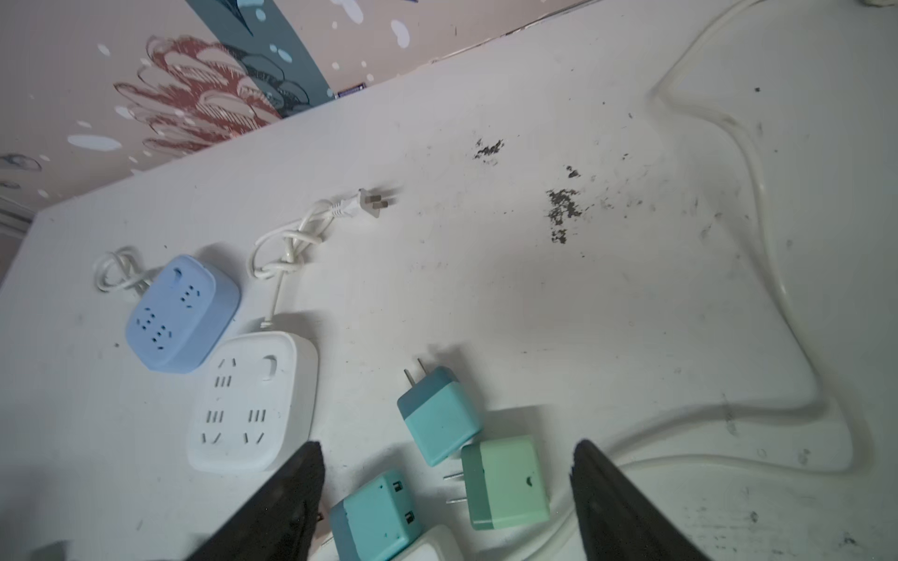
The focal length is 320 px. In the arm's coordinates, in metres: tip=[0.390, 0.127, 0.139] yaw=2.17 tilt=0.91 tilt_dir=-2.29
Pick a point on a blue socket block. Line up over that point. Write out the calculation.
Blue socket block: pixel (444, 423)
Where the gripper would land: (500, 436)
Error right in the picture ≈ -0.035 m
Error up in the picture ≈ 0.007 m
Picture right, in the arm's axes = (cos(yaw), sin(yaw)) = (cos(2.17), sin(2.17)) = (-0.564, 0.826)
Picture up, in the arm's axes = (-sin(yaw), cos(yaw)) = (-0.826, -0.564)
Move = error right × picture right + error up × picture up = -0.035 × (-0.564, 0.826) + 0.007 × (-0.826, -0.564) = (0.014, -0.033) m
Target = tip + move = (0.390, 0.127) + (0.014, -0.033) = (0.404, 0.094) m
Distance to move = √(0.014² + (-0.033)²) = 0.036 m
Lined up already (within 0.02 m)? 0.036 ≥ 0.02, so no
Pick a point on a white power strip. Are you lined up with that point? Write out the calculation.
White power strip: pixel (250, 425)
Where the gripper would land: (500, 436)
Error right in the picture ≈ -0.185 m
Error up in the picture ≈ 0.006 m
Picture right, in the arm's axes = (cos(yaw), sin(yaw)) = (cos(2.17), sin(2.17)) = (-0.564, 0.826)
Picture up, in the arm's axes = (-sin(yaw), cos(yaw)) = (-0.826, -0.564)
Move = error right × picture right + error up × picture up = -0.185 × (-0.564, 0.826) + 0.006 × (-0.826, -0.564) = (0.099, -0.156) m
Target = tip + move = (0.390, 0.127) + (0.099, -0.156) = (0.489, -0.029) m
Distance to move = √(0.099² + (-0.156)²) = 0.185 m
Lined up (within 0.02 m)? 0.185 ≥ 0.02, so no
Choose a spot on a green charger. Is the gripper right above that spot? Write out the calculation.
Green charger: pixel (506, 497)
Where the gripper would land: (500, 436)
Error right in the picture ≈ 0.002 m
Error up in the picture ≈ -0.029 m
Picture right, in the arm's axes = (cos(yaw), sin(yaw)) = (cos(2.17), sin(2.17)) = (-0.564, 0.826)
Picture up, in the arm's axes = (-sin(yaw), cos(yaw)) = (-0.826, -0.564)
Move = error right × picture right + error up × picture up = 0.002 × (-0.564, 0.826) + (-0.029) × (-0.826, -0.564) = (0.023, 0.018) m
Target = tip + move = (0.390, 0.127) + (0.023, 0.018) = (0.413, 0.145) m
Distance to move = √(0.023² + 0.018²) = 0.029 m
Lined up (within 0.02 m)? 0.029 ≥ 0.02, so no
